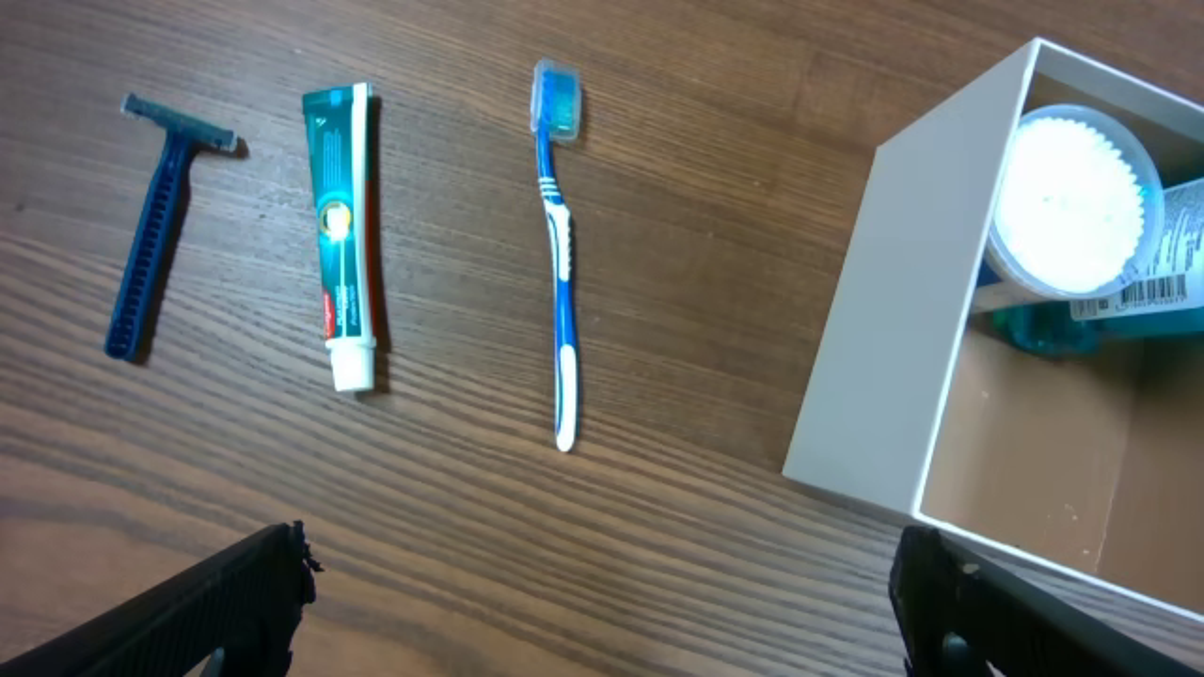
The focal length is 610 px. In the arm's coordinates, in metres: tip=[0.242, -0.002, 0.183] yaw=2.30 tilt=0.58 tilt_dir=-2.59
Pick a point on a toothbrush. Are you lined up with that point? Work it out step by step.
Toothbrush: at (561, 264)
Where the gripper would land: (549, 457)
Error right in the image ≈ 0.003 m
Error up in the image ≈ 0.089 m
Image right, in the arm's axes = (cos(yaw), sin(yaw)) = (cos(2.30), sin(2.30)) = (-0.666, 0.746)
Image up, in the arm's axes = (-sin(yaw), cos(yaw)) = (-0.746, -0.666)
Move = error right * image right + error up * image up = 0.003 * (-0.666, 0.746) + 0.089 * (-0.746, -0.666) = (-0.068, -0.057) m
Target = tip + move = (0.242, -0.002) + (-0.068, -0.057) = (0.174, -0.059) m
Length of the move = sqrt((-0.068)^2 + (-0.057)^2) = 0.089 m
Lined up (within 0.02 m)? 0.089 >= 0.02, so no
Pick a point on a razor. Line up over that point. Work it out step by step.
Razor: at (153, 245)
Where the gripper would land: (549, 457)
Error right in the image ≈ -0.181 m
Error up in the image ≈ 0.093 m
Image right, in the arm's axes = (cos(yaw), sin(yaw)) = (cos(2.30), sin(2.30)) = (-0.666, 0.746)
Image up, in the arm's axes = (-sin(yaw), cos(yaw)) = (-0.746, -0.666)
Move = error right * image right + error up * image up = -0.181 * (-0.666, 0.746) + 0.093 * (-0.746, -0.666) = (0.051, -0.197) m
Target = tip + move = (0.242, -0.002) + (0.051, -0.197) = (0.293, -0.199) m
Length of the move = sqrt(0.051^2 + (-0.197)^2) = 0.203 m
Lined up already (within 0.02 m)? 0.203 >= 0.02, so no
